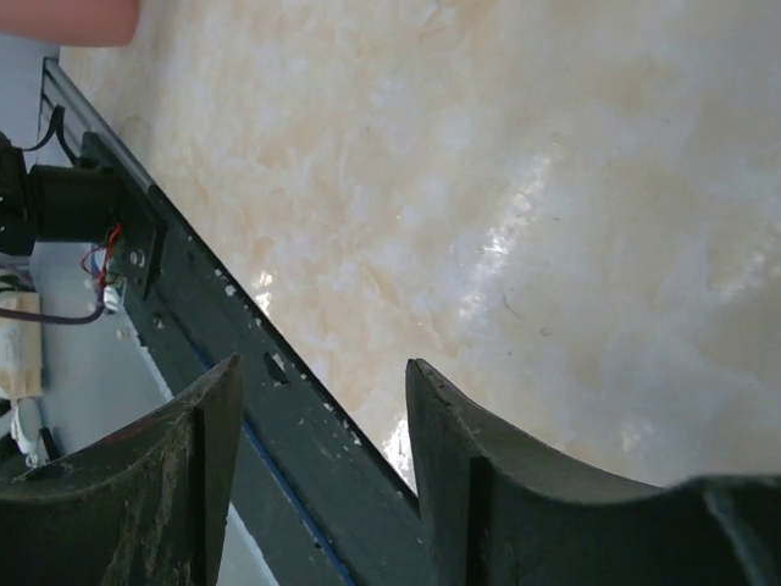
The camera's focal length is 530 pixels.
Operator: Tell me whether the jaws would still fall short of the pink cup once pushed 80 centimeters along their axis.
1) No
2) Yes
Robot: 1
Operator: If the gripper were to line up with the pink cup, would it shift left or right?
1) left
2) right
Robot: 1
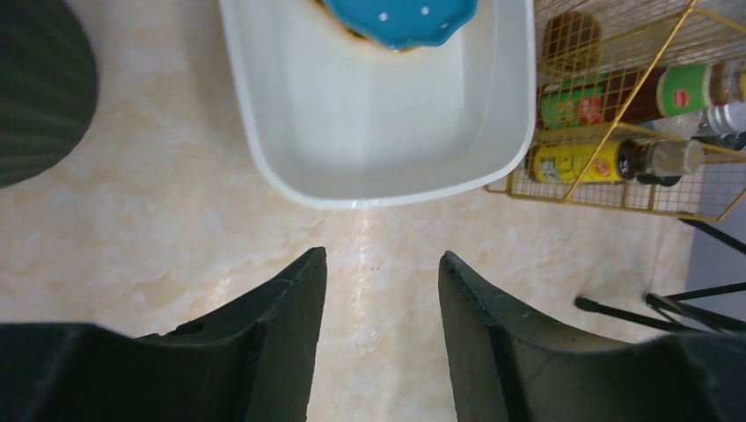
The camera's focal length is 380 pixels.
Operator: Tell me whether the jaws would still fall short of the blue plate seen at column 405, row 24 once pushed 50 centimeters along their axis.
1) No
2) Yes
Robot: 1
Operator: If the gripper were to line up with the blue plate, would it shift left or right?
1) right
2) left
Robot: 1
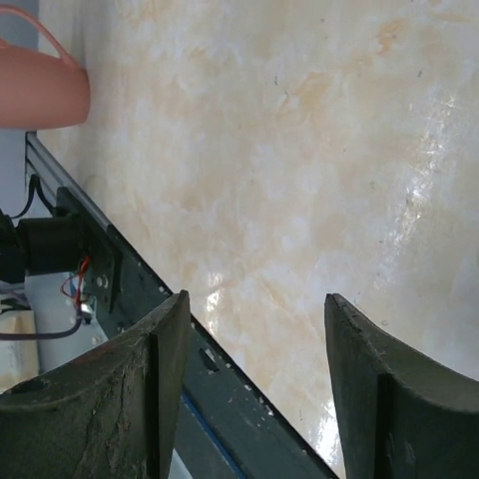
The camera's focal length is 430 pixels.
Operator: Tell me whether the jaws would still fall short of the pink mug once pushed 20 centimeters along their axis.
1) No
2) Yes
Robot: 2
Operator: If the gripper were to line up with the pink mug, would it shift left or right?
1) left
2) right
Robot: 1
